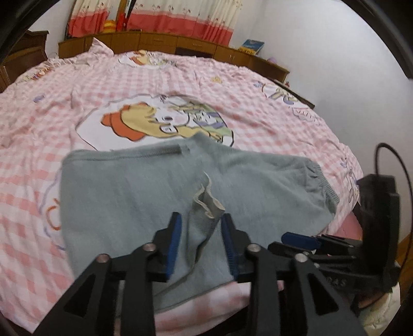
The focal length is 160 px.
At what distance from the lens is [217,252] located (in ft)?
0.521

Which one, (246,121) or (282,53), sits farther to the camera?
(282,53)

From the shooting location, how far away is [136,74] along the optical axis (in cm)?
43.1

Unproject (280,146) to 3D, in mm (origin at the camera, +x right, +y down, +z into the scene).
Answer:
(202, -76, 357)

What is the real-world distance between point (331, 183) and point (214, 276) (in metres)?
0.405

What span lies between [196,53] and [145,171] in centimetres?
242.9

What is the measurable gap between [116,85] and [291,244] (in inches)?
22.00

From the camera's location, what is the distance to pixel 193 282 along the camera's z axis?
0.131m

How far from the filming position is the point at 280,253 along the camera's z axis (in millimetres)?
144

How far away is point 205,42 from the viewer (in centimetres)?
170.6

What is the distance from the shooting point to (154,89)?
0.402 meters

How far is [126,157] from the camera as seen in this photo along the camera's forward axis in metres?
0.177

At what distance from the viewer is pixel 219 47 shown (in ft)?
5.917

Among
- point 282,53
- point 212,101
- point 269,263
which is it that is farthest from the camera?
point 282,53

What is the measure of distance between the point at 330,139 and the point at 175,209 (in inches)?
25.06

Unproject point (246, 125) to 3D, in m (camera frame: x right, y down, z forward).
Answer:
(0.123, -0.135, 0.389)

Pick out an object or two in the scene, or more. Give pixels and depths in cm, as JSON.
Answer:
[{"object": "bed", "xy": [77, 90], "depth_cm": 30.2}]

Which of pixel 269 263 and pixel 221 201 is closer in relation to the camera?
pixel 269 263
